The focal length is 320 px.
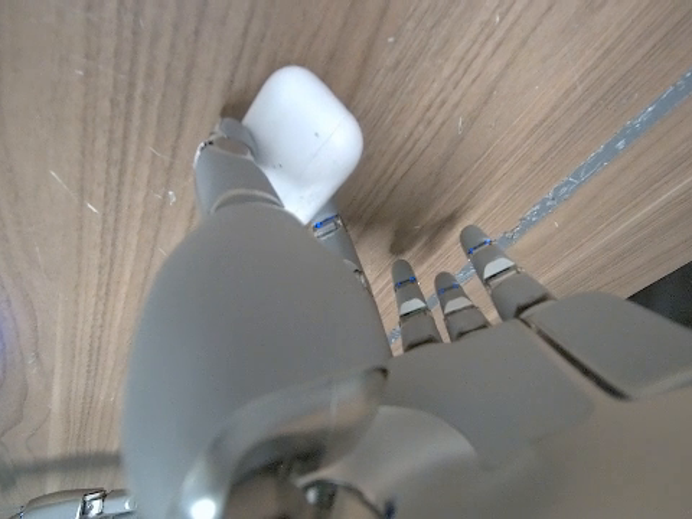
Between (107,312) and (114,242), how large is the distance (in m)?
0.06

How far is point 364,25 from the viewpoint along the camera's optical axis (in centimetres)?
12.3

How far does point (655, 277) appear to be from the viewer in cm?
33.9

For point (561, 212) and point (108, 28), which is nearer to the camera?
point (108, 28)

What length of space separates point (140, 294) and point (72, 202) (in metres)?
0.07

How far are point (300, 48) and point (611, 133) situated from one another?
182mm

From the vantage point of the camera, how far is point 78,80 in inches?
4.76

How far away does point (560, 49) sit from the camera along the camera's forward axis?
14.2 centimetres

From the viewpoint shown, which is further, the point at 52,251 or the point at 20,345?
the point at 20,345

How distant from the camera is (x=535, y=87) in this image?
153 mm

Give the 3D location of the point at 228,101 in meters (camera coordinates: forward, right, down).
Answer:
(0.134, -0.047, -0.058)

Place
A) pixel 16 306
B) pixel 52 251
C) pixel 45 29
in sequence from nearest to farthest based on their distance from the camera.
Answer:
pixel 45 29 → pixel 52 251 → pixel 16 306

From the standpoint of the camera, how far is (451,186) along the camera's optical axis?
0.19m

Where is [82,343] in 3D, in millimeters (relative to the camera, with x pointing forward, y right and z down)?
(231, -181, 54)

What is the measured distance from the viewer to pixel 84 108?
0.418 ft

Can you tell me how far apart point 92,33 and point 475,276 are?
25.9cm

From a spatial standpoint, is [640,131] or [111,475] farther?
[111,475]

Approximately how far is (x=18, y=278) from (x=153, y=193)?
0.09 meters

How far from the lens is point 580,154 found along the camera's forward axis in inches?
7.42

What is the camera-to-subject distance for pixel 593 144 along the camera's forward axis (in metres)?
0.18

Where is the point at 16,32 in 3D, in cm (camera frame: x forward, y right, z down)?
(10.9, -10.4, -6.6)

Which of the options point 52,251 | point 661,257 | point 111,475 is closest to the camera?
point 52,251

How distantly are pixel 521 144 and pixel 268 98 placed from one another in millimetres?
138
